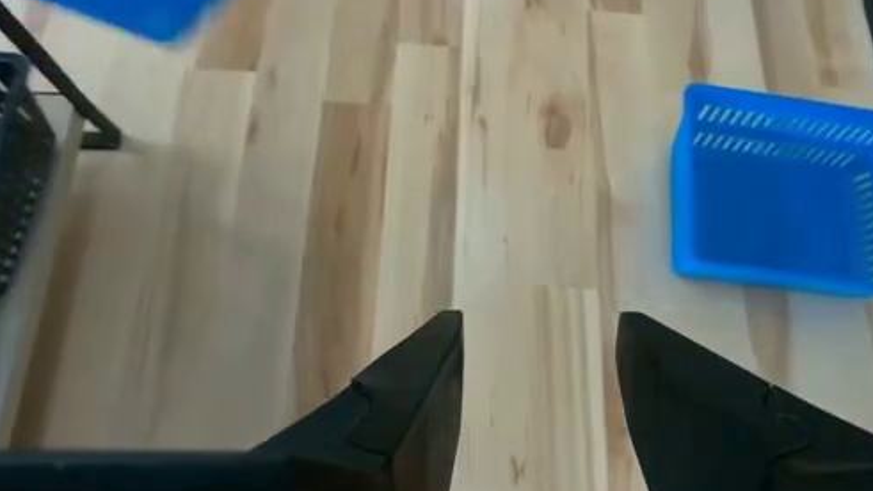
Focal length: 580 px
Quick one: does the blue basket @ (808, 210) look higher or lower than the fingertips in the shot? higher
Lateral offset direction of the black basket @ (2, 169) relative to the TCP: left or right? left
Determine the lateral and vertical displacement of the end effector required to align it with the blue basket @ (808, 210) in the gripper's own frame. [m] right by 0.197, then down by 0.057
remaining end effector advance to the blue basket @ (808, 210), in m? 0.274
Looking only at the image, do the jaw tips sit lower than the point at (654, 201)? yes
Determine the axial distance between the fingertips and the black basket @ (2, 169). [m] 0.146
